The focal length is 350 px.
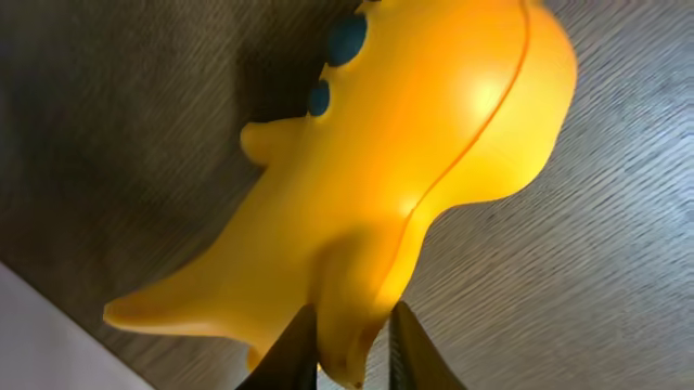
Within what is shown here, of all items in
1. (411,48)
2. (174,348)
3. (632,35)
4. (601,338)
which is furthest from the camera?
(174,348)

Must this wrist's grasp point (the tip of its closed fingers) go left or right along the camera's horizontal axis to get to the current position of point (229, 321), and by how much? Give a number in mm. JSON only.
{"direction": "left", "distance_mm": 37}

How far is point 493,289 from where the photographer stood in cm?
15.4

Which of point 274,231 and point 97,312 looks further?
point 97,312

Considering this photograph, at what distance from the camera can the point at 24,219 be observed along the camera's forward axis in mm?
185

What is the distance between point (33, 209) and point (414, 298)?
200 millimetres

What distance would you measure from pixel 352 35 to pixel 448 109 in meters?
0.032

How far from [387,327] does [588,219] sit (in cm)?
9.9

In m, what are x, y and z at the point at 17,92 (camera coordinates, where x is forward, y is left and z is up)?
(0.163, 0.152, 0.047)

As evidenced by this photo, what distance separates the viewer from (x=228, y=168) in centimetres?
15.7

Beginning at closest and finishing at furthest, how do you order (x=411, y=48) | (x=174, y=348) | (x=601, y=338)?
(x=411, y=48) → (x=601, y=338) → (x=174, y=348)

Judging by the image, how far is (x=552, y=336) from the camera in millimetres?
156

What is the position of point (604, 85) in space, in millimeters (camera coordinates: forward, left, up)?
(124, -93, 39)

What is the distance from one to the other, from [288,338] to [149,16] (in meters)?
0.142

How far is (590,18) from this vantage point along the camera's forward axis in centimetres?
11.9

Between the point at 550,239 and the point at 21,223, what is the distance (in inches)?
10.28

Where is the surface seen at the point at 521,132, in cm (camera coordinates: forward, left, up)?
(8.8, -4.5, 1.5)

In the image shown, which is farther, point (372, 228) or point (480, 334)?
point (480, 334)

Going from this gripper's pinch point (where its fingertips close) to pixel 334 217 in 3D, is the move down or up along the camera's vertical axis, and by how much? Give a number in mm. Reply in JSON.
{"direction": "up", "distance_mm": 28}

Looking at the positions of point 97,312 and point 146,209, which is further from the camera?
point 97,312

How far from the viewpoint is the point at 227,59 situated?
0.469ft

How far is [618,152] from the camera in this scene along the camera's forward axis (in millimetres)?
130

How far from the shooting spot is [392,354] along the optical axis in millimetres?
85

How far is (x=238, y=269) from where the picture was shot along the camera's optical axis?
112mm

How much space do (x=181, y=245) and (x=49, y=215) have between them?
0.075 metres

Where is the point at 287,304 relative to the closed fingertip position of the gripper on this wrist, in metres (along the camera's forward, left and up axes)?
(0.014, 0.017, 0.001)

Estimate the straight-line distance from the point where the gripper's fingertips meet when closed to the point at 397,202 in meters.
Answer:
0.036
